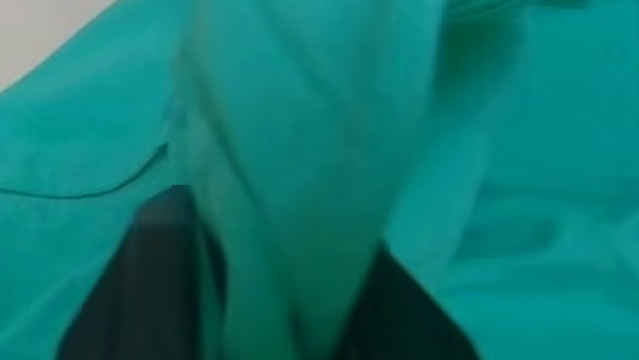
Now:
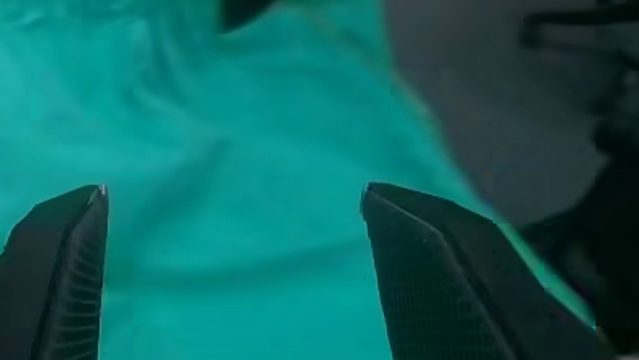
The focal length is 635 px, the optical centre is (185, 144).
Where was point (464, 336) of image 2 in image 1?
on the gripper
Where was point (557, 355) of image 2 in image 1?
on the gripper
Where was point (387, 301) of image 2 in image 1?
on the gripper
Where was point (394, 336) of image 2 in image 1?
on the gripper
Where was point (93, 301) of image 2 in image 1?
on the gripper
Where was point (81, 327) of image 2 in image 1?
on the gripper
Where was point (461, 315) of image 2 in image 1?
on the gripper
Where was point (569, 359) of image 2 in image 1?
on the gripper
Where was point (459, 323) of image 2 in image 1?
on the gripper
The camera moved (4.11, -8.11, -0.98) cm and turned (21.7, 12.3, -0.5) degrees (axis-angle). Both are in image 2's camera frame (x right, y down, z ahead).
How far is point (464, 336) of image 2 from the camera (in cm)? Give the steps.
Match in image 1: it moves with the camera, so can't triangulate
Depth by eye ≈ 7.1 cm
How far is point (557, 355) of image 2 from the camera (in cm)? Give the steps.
Match in image 1: it moves with the camera, so can't triangulate
Depth by eye ≈ 6.2 cm
